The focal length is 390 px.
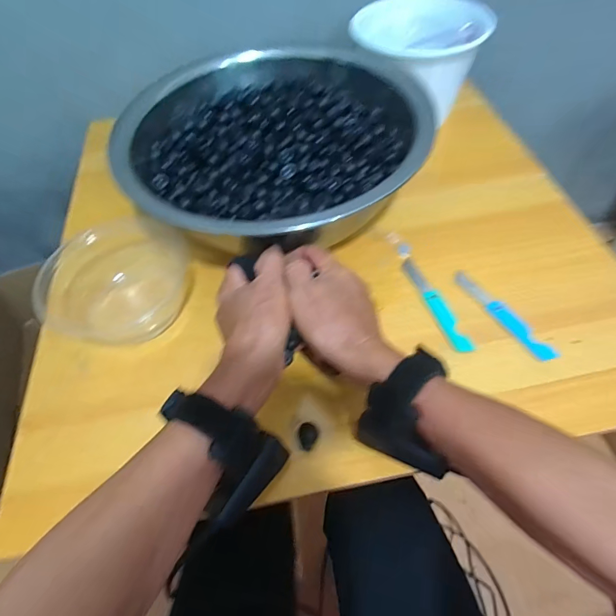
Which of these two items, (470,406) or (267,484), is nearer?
(470,406)

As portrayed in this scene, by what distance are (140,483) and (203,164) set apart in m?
0.344

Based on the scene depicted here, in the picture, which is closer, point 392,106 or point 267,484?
point 267,484

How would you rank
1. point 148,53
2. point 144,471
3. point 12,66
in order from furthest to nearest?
point 148,53
point 12,66
point 144,471

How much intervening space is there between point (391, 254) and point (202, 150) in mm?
240

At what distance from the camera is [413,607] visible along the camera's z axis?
36.1cm

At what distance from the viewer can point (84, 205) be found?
51.5 cm

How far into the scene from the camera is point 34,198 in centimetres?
87.0

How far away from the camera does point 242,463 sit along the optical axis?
27.6 centimetres

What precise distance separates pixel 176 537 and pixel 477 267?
364mm

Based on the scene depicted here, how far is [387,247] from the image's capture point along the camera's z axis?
436 millimetres

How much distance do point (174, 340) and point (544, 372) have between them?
0.342 meters

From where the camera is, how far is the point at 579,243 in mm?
416

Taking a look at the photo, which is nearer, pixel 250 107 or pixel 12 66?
pixel 250 107

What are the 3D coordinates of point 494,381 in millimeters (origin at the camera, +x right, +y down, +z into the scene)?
(160, 63, 334)

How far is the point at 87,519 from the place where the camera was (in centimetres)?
19.3

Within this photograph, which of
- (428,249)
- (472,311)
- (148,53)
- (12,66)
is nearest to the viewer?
(472,311)

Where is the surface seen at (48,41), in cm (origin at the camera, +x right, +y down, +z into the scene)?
(-54.2, -55.7, 81.2)

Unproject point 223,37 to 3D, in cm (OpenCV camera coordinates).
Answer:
(-22.2, -70.8, 101.8)

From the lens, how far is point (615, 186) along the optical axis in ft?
2.905

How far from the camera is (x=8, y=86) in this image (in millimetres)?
765

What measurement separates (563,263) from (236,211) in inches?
14.00

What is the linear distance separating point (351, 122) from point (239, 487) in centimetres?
39.4
